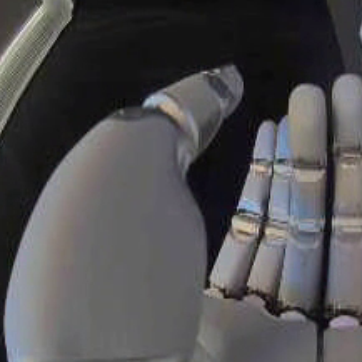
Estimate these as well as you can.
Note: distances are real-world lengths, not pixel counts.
Operator: Straight-line distance, pixel (52,54) to pixel (43,107)?
Robot: 39.4 centimeters
Operator: Straight-line distance, pixel (0,139) to pixel (27,22)?
Robot: 60.4 centimeters
Operator: Straight-line distance, pixel (64,35) to pixel (19,167)?
Robot: 74.9 centimeters
Operator: From the camera, how far is pixel (0,139)?
Robot: 95.7 centimeters
Operator: Is the distance from the camera to pixel (19,167) smaller than the distance from the camera to pixel (64,35)? Return a boolean.
Robot: true
Operator: Of pixel (43,107) and pixel (67,32), which is a longer way from the camera?
Robot: pixel (67,32)
Operator: I want to know how far pixel (52,54) is from the camera.
Robot: 111.1 centimeters
Operator: Report the depth value at pixel (27,22).
Robot: 106.2 centimeters
